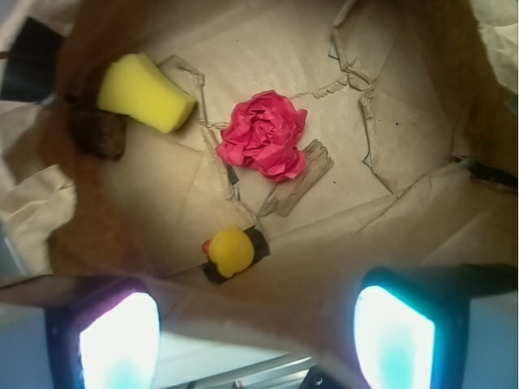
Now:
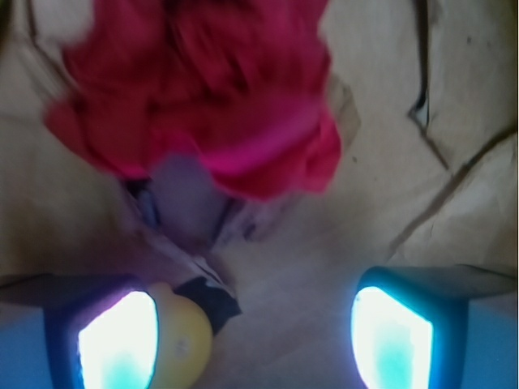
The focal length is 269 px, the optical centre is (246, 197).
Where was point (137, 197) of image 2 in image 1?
[232, 186]
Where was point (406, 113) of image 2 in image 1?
[362, 160]
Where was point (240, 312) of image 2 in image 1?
[269, 254]
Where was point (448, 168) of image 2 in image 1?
[392, 192]
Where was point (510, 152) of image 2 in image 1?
[428, 183]
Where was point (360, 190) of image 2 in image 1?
[337, 198]
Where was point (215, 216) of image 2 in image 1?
[263, 201]
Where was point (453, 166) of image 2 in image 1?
[396, 191]
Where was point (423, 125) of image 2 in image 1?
[370, 166]
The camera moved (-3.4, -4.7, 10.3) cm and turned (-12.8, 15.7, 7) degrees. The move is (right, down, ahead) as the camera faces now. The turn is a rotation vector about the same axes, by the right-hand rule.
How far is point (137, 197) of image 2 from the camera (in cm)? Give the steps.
Match in image 1: (232, 186)
Lens distortion: small
With the camera's turn undone = (232, 186) rotated by (12.8, -15.7, -7) degrees = (148, 128)
Disparity in y = 128 - 197 = -69 px
Pixels from centre = 128 - 197 = -69 px
Depth = (focal length × move down - pixels from centre × move ahead) / disparity = (269 × (-4.7) - (-69) × 10.3) / (-69) = (-1264.3 - (-710.7)) / (-69) = -553.6 / (-69) = 8.0 cm
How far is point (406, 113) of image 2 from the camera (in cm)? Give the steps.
Match in image 1: (362, 160)
Lens distortion: too large to triangulate
Depth ≈ 9.3 cm
